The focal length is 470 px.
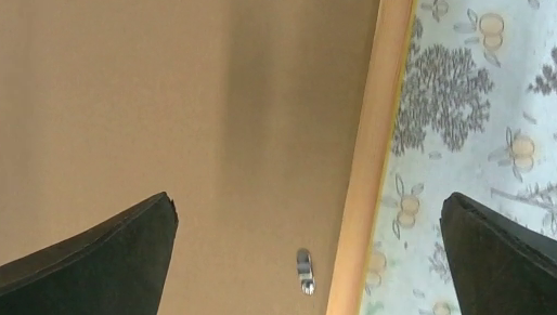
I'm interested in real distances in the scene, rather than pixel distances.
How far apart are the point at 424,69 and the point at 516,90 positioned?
0.04m

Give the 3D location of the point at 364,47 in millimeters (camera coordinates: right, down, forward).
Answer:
(43, -56, 233)

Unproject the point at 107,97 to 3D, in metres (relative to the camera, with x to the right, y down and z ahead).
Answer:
(-0.102, -0.036, 0.287)

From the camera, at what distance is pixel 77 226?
0.31m

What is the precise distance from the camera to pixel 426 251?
0.780 feet

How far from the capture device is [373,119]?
0.763 feet

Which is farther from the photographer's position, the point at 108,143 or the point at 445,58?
the point at 108,143

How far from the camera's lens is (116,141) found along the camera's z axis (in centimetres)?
28.9

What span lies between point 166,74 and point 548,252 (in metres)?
0.23

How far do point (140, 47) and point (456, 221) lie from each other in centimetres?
21.1

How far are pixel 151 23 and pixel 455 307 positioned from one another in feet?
0.75

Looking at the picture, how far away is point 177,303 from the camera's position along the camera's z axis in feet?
0.96

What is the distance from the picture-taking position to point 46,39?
11.63 inches

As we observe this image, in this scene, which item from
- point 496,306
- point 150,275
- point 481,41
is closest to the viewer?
point 496,306

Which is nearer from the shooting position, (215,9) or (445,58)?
(445,58)

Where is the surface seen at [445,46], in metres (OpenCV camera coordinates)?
(0.081, -0.054, 0.221)

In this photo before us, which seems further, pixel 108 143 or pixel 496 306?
pixel 108 143

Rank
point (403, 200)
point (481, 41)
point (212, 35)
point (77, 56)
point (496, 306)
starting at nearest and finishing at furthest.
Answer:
1. point (496, 306)
2. point (481, 41)
3. point (403, 200)
4. point (212, 35)
5. point (77, 56)

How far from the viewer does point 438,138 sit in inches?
8.97

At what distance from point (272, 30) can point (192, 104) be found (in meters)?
0.06

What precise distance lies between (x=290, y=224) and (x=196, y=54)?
0.355ft

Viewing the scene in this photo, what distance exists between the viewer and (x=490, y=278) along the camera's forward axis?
0.11 m

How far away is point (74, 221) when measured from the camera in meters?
0.31
